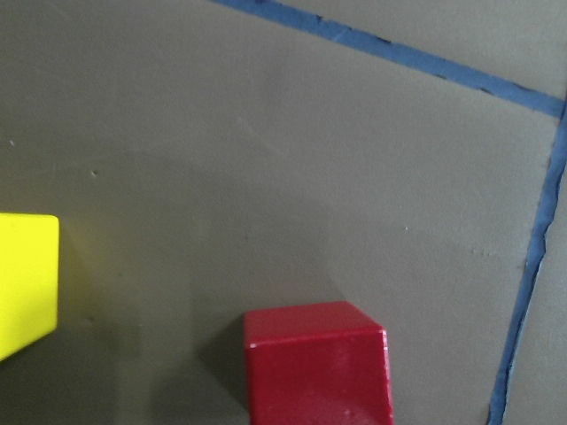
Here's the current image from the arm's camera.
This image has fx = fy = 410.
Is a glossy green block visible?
no
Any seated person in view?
no
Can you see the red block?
yes
